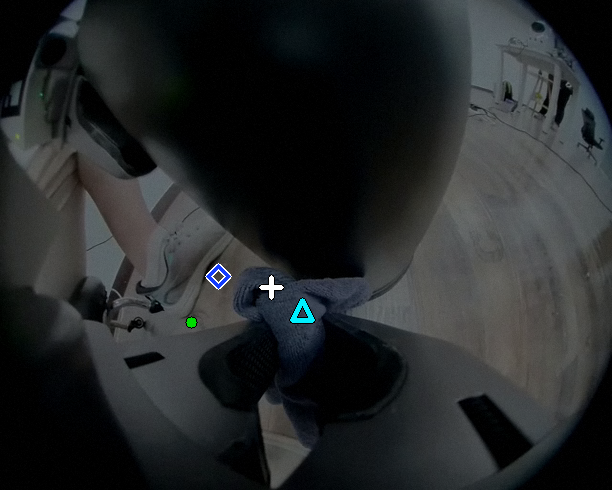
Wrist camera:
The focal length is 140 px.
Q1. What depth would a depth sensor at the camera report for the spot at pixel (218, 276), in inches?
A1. about 11.0 in

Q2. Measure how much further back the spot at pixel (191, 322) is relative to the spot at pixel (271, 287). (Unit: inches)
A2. about 6.7 in

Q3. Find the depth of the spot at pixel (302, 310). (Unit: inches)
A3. about 2.5 in

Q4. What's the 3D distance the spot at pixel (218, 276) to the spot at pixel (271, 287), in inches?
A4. about 10.7 in

